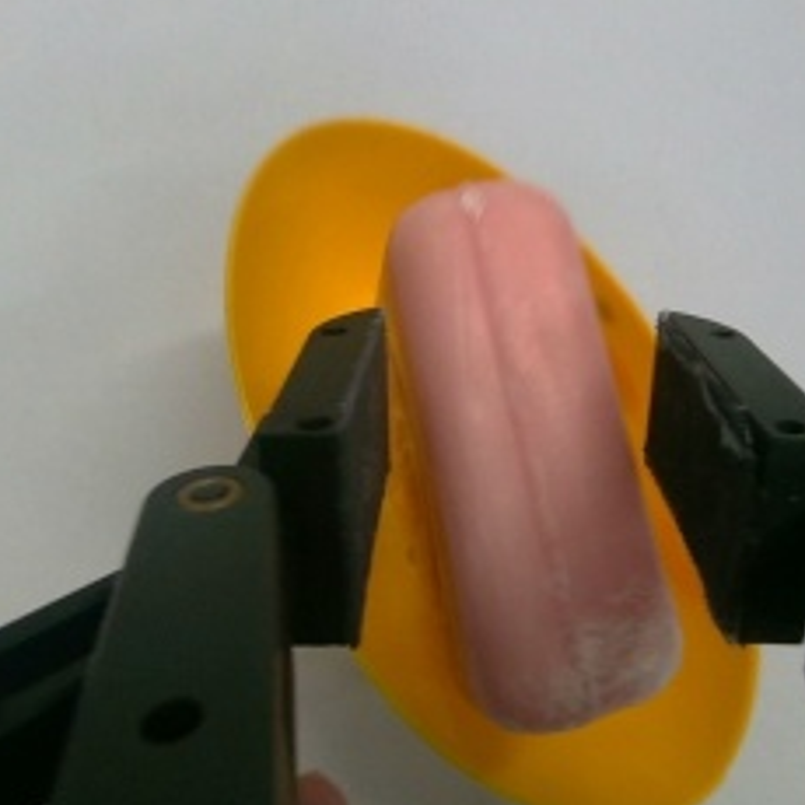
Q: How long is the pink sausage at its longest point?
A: Approx. 7.6cm
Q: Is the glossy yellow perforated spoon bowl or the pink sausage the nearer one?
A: The pink sausage
